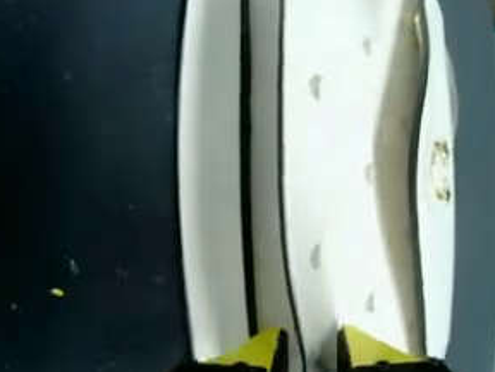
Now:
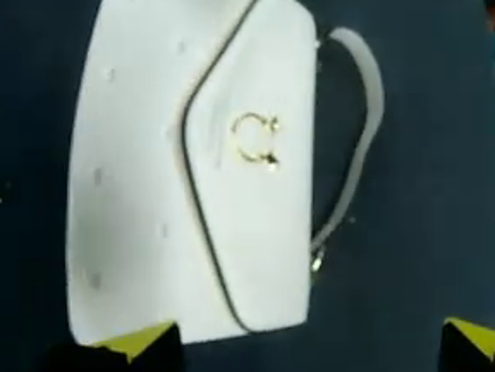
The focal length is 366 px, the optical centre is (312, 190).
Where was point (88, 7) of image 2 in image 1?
out of view
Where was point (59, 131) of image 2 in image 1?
[141, 153]
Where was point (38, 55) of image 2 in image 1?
[89, 23]
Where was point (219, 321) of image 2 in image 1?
out of view
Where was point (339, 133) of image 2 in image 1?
hidden
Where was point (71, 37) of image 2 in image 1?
out of view
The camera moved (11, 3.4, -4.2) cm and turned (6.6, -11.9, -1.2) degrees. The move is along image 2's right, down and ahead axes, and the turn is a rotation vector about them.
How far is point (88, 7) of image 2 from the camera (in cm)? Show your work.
Same point in image 1: out of view, so can't triangulate
Depth by eye ≈ 17.9 cm
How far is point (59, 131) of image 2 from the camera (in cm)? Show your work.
Same point in image 1: (141, 153)
Lens distortion: too large to triangulate
Depth by eye ≈ 16.9 cm
